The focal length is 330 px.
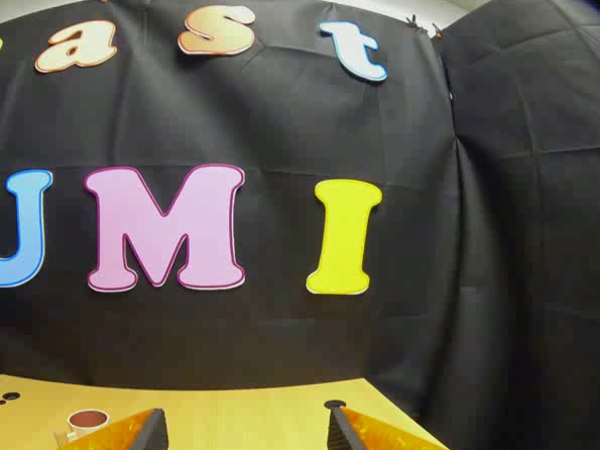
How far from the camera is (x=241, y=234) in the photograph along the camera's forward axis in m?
0.705

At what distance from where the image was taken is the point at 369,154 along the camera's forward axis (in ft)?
2.616

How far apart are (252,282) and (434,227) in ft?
1.681

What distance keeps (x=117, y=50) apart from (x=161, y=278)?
681 mm

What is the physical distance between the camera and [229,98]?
708 millimetres

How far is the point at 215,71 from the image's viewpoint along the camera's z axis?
0.702 metres

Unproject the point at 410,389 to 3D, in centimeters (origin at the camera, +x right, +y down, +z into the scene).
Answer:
(33.4, 50.0, 76.4)

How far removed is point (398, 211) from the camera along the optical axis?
2.655 ft

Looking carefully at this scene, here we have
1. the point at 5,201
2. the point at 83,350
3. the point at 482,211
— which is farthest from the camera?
the point at 482,211

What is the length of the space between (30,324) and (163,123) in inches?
25.60

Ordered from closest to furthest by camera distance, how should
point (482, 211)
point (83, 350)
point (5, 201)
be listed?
1. point (5, 201)
2. point (83, 350)
3. point (482, 211)

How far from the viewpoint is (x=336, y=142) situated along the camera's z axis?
2.541 ft

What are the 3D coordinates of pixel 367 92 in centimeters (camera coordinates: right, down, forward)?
(19.5, -41.1, 80.9)

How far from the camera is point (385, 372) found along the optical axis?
2.630ft

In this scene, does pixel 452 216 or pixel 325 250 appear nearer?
pixel 325 250

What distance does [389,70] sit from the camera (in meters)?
0.835

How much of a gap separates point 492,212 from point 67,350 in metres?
1.170

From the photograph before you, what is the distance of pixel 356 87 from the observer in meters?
0.801

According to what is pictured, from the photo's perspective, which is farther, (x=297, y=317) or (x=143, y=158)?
(x=297, y=317)

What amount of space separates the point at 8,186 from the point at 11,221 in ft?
0.323

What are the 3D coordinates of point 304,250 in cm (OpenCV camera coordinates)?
(1.0, 6.6, 74.5)

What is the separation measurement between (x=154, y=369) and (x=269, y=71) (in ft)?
2.935

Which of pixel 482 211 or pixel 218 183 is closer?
pixel 218 183
